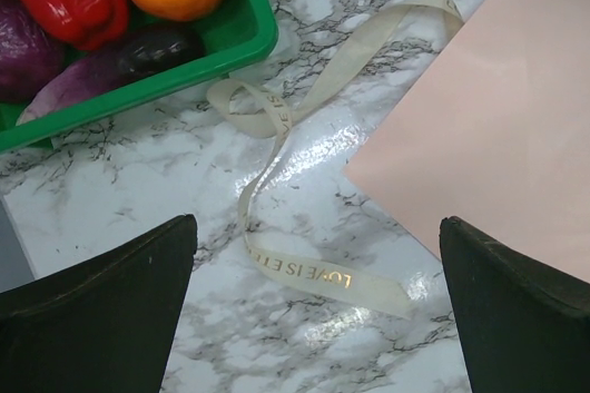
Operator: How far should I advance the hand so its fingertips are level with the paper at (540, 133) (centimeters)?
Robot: 15.0 cm forward.
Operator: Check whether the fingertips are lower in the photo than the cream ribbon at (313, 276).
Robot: No.
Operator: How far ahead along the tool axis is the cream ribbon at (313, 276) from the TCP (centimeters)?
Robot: Close to 6.9 cm.
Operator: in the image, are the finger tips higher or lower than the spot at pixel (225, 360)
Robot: In the image, the finger tips appear higher than the spot at pixel (225, 360).
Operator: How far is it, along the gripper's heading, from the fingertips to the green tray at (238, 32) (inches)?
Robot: 8.4 in in the pointing direction.
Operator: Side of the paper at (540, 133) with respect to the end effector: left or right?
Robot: Right, no doubt.
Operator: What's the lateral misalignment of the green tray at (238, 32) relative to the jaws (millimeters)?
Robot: Around 67 mm to the left.
